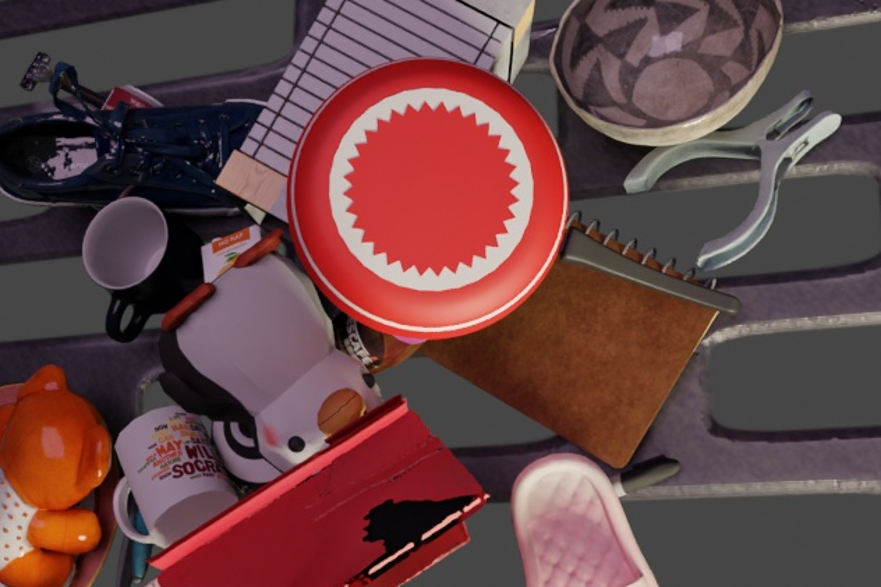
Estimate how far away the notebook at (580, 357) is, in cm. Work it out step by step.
Edges: (428, 341), (632, 461)
True span: about 19.1 cm
Apparent span = sqrt((632 - 428)^2 + (461 - 341)^2) = 237 px
Focal length: about 1280 px
Depth = focal length * true span / apparent span = 1280 * 19.1 / 237 = 103.2 cm
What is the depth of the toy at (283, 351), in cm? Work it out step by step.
Edges: (202, 285), (316, 452)
True span: about 15.7 cm
Apparent span = sqrt((316 - 202)^2 + (452 - 285)^2) = 202 px
Depth = focal length * true span / apparent span = 1280 * 15.7 / 202 = 99.5 cm
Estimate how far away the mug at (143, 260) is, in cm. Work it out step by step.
Edges: (131, 195), (131, 340)
True span: about 12.8 cm
Apparent span = 340 - 195 = 145 px
Depth = focal length * true span / apparent span = 1280 * 12.8 / 145 = 113.0 cm
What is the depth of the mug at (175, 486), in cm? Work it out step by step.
Edges: (136, 417), (189, 534)
True span: about 10.5 cm
Apparent span = sqrt((189 - 136)^2 + (534 - 417)^2) = 128 px
Depth = focal length * true span / apparent span = 1280 * 10.5 / 128 = 105.0 cm
